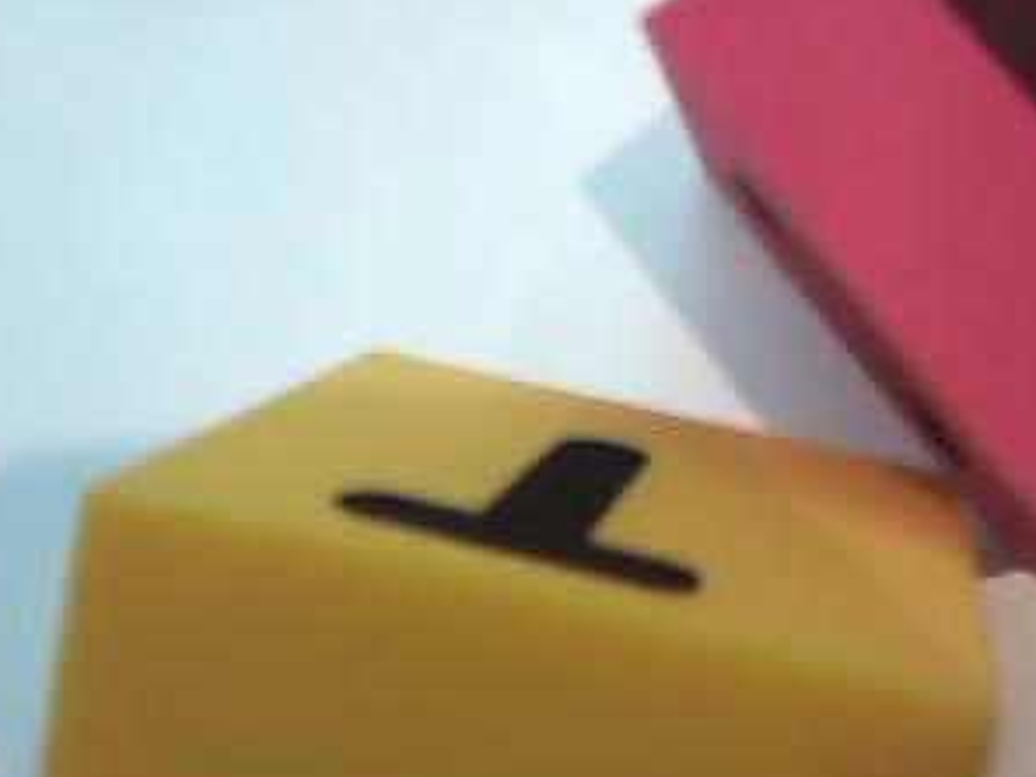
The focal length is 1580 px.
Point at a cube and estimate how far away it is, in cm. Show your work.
Position in the image: (519, 726)
Edge pixels: (50, 705), (992, 705)
Apparent size = 992 - 50 = 942 px
Physical size ~ 4.7 cm
Distance from the camera = focal length * physical size / apparent size = 1580 * 4.7 / 942 = 7.9 cm
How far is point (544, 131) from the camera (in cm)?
16.1
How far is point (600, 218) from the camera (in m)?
0.158
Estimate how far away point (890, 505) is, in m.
0.117
